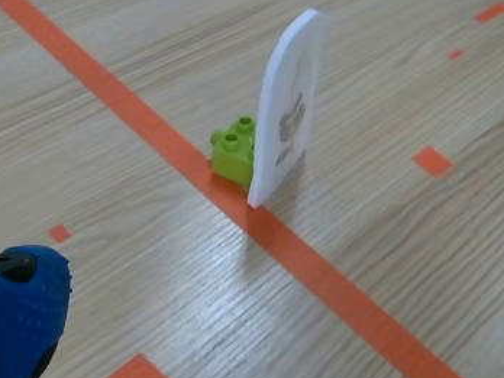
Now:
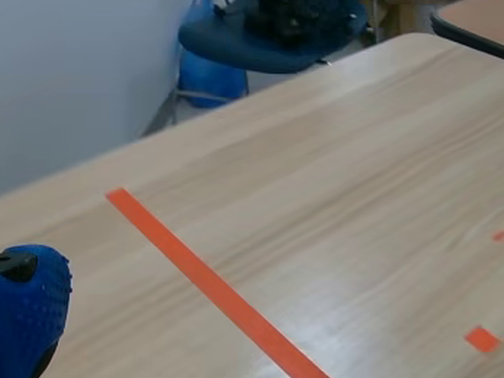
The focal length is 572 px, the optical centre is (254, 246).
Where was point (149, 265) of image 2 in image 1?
[31, 67]
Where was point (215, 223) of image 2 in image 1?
[117, 23]
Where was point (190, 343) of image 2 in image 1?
[80, 157]
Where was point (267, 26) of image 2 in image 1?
out of view
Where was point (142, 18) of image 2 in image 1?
out of view
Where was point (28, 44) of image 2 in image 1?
out of view
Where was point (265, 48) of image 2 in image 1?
out of view
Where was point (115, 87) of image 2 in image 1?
out of view
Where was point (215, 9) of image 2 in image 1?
out of view
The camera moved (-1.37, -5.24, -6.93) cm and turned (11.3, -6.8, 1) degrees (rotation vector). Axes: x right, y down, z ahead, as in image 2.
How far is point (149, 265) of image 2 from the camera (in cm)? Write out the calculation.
In image 1: (31, 67)
Lens distortion: small
With the camera's turn undone = (31, 67) rotated by (-11.3, 6.8, -1) degrees = (111, 192)
Shift in y = 192 - 265 = -73 px
Pixels from centre = 192 - 246 = -54 px
Depth = (focal length * move down - pixels from centre * move ahead) / shift = (572 * (-5.24) - (-54) * (-6.93)) / (-73) = (-2997.28 - 374.22) / (-73) = -3371.5 / (-73) = 46.2 cm
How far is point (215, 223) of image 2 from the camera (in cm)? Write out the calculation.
In image 1: (117, 23)
Lens distortion: small
With the camera's turn undone = (117, 23) rotated by (-11.3, 6.8, -1) degrees = (190, 150)
Shift in y = 150 - 223 = -73 px
Pixels from centre = 150 - 246 = -96 px
Depth = (focal length * move down - pixels from centre * move ahead) / shift = (572 * (-5.24) - (-96) * (-6.93)) / (-73) = (-2997.28 - 665.28) / (-73) = -3662.56 / (-73) = 50.2 cm
